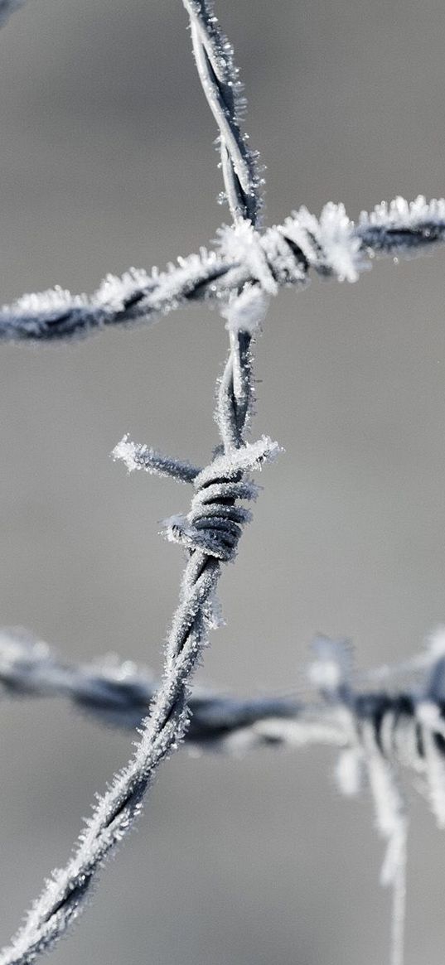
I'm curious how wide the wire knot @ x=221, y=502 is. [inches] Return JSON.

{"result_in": 0.5}

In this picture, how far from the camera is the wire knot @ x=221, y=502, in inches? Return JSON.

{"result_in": 10.4}

